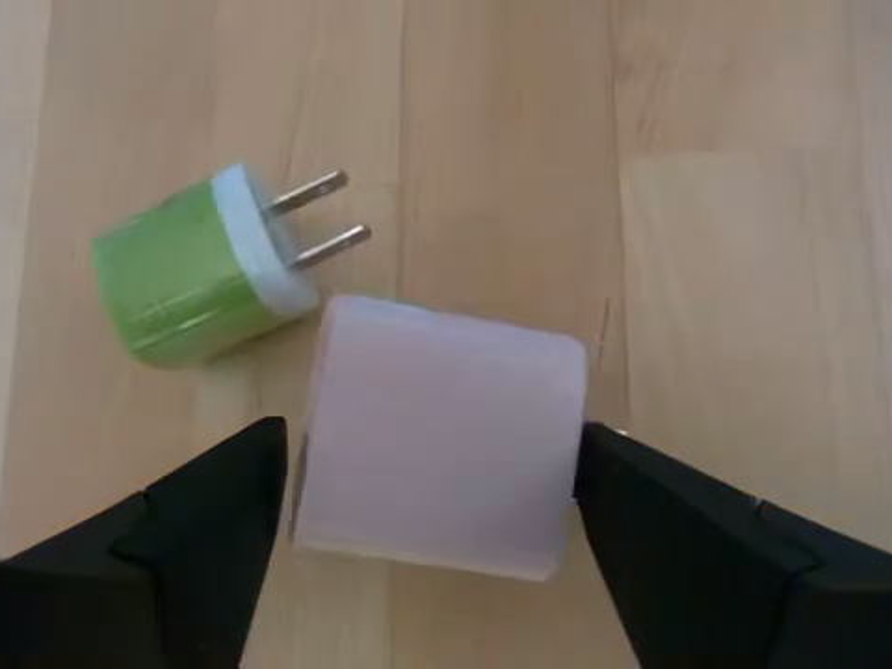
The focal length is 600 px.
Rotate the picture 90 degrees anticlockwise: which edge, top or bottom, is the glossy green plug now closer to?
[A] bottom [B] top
A
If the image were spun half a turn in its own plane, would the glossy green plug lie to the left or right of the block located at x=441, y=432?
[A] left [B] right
B
